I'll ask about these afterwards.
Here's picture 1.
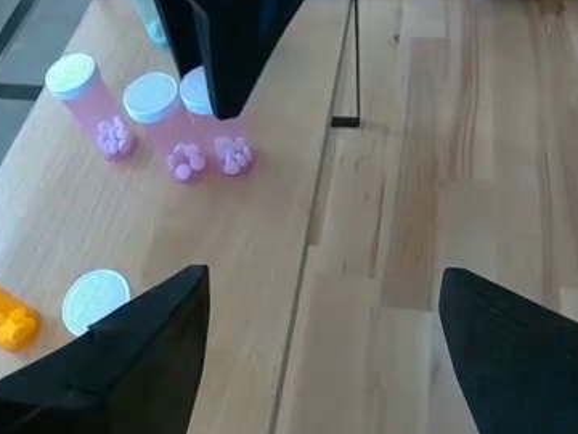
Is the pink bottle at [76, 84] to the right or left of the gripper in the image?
left

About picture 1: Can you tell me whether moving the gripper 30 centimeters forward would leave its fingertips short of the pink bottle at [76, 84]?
no

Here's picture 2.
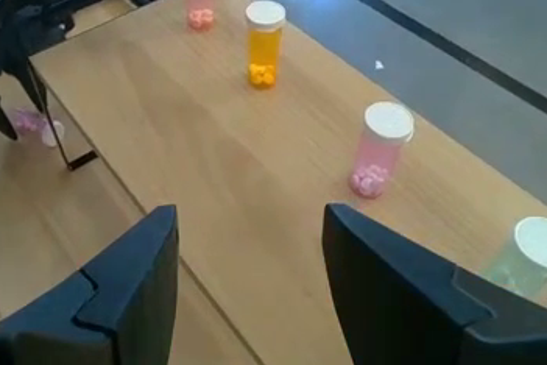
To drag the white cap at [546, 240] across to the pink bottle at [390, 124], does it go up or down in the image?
up

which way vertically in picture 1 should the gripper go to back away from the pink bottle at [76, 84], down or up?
down

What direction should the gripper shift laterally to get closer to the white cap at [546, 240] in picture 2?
right

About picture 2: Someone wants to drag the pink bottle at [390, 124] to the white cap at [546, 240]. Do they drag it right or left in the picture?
right

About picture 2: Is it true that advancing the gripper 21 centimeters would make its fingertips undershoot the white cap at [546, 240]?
no

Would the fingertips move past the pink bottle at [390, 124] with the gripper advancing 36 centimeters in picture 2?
yes

